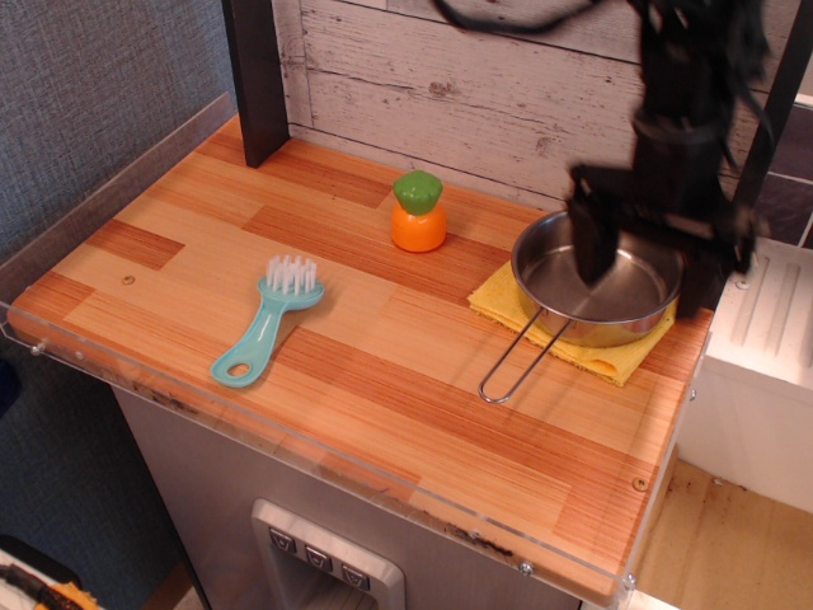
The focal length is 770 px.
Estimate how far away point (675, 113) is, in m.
0.343
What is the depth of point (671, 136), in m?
0.341
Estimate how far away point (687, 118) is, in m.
0.340
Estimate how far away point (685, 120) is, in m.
0.341
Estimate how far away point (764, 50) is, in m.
0.336
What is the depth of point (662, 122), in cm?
34.9
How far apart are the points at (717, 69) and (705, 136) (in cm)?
2.9
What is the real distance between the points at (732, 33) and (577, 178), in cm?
11.9
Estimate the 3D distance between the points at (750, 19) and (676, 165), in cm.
7.0
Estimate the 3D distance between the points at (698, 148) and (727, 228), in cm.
4.1
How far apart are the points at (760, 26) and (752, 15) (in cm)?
1.4
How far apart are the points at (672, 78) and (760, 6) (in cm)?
4.2
